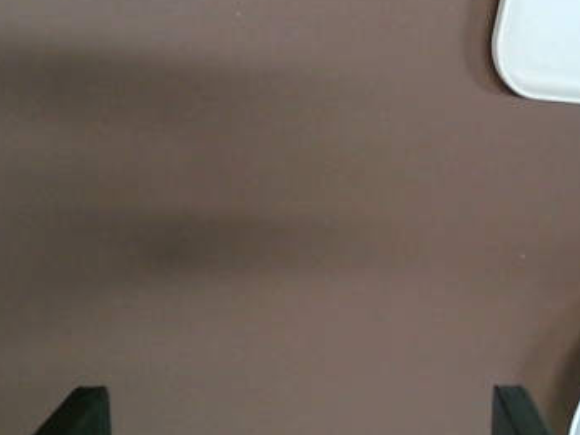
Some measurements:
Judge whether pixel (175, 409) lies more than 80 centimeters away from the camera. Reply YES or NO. NO
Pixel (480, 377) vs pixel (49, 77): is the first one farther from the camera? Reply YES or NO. YES
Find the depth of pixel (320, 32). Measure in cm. 32.0 centimeters
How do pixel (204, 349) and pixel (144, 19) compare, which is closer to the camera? pixel (144, 19)
